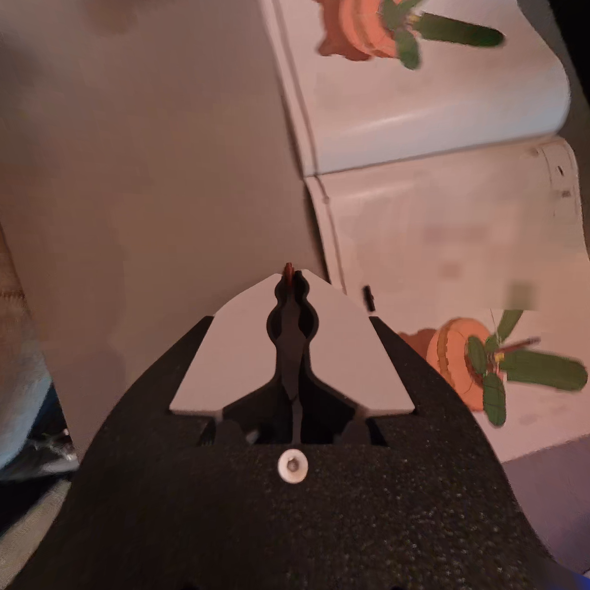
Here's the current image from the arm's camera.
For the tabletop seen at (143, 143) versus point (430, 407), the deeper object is the tabletop seen at (143, 143).
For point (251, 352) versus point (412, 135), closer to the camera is point (251, 352).
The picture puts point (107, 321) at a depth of 136 mm.
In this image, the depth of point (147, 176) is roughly 143 mm.
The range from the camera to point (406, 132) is 159 mm.
